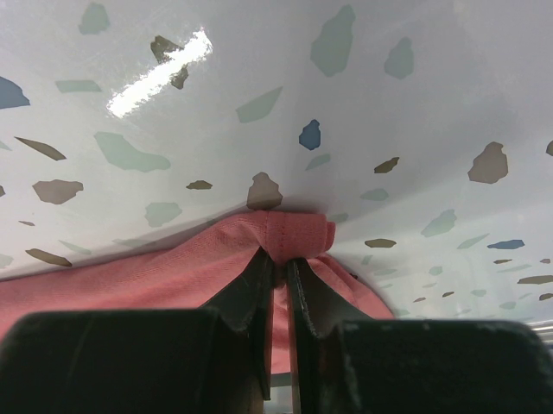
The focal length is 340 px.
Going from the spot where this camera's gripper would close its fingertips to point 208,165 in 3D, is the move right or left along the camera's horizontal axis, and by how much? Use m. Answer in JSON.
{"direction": "left", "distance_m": 0.022}

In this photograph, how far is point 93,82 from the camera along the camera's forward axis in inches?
3.23

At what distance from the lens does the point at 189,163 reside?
4.18 inches

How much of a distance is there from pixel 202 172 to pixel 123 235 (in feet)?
0.188

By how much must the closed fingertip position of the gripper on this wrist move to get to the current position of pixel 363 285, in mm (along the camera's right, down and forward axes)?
(43, 21, 29)

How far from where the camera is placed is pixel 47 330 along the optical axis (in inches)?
1.29

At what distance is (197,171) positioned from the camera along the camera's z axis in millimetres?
109

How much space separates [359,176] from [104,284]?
0.126 meters

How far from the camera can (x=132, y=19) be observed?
7.0 centimetres

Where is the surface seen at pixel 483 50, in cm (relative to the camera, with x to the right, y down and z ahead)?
(4.5, -3.6, 7.5)

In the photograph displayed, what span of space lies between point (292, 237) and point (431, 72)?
0.069m

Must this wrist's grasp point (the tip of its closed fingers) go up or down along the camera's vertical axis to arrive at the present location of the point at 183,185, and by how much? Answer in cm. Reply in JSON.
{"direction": "up", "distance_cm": 2.7}

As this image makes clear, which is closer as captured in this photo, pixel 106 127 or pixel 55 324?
pixel 55 324

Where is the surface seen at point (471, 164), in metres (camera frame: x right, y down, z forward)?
(0.059, -0.015, 0.106)

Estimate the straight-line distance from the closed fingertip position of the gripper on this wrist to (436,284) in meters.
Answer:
0.096

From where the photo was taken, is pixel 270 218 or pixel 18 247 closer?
pixel 270 218

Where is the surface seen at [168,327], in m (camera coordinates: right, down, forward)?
(-0.011, 0.011, 0.033)

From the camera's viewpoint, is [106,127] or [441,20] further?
[106,127]

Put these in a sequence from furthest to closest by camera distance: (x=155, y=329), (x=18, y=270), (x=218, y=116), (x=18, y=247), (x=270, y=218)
(x=18, y=270)
(x=18, y=247)
(x=270, y=218)
(x=218, y=116)
(x=155, y=329)

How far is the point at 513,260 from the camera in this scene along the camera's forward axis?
16.4 cm

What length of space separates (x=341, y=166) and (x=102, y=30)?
7.1 cm

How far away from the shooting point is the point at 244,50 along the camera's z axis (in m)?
0.075

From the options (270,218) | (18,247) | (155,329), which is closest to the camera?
(155,329)

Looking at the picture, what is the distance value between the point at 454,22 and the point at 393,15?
0.044ft

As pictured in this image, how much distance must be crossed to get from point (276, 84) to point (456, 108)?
0.157 feet

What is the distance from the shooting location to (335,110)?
0.293ft

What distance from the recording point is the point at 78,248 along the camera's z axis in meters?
0.153
